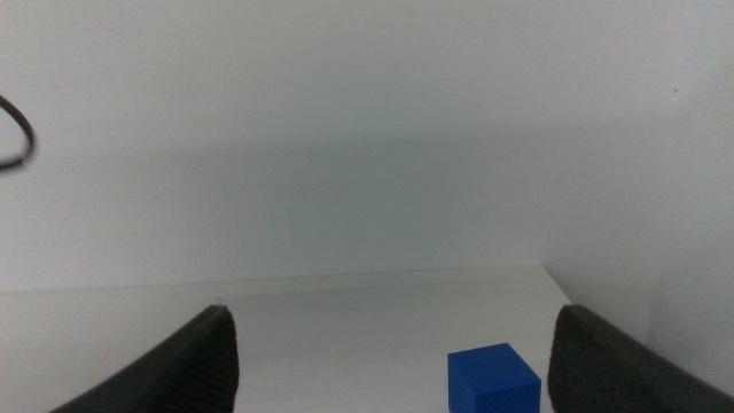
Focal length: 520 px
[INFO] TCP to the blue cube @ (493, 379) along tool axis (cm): 18
